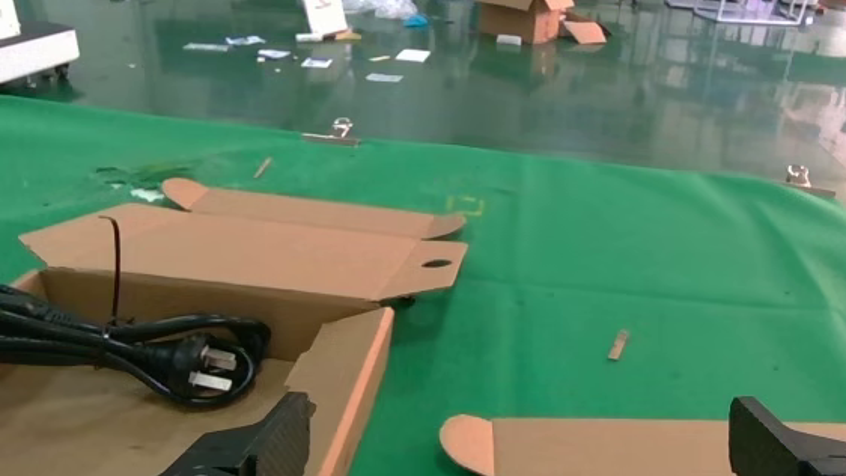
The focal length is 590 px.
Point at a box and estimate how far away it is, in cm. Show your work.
Location: (523, 11)
Opposite edges: (479, 9), (559, 16)
Span in the image = √((559 − 479)² + (16 − 9)²) = 80 px
True span ≈ 55.5 cm
Depth = focal length × true span ÷ span in the image = 590 × 55.5 ÷ 80 = 409.3 cm
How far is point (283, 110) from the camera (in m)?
2.829
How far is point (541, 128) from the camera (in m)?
2.910
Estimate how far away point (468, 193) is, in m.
0.649
